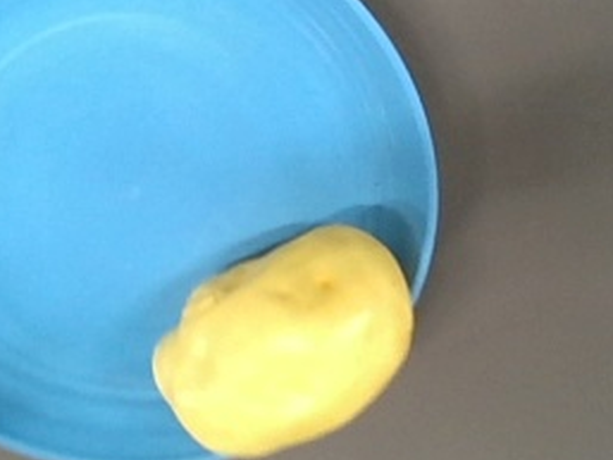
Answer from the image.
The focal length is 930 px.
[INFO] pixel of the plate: (27,158)
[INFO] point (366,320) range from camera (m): 0.29
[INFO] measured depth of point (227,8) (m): 0.29
